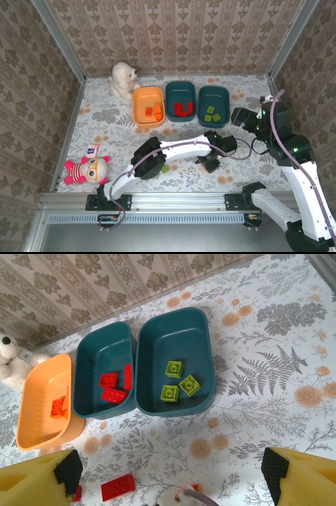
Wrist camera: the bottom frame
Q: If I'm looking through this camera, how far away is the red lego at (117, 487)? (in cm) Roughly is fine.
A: 40 centimeters
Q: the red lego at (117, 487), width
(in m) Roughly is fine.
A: 0.03 meters
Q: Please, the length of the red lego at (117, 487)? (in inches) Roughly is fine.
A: 3 inches
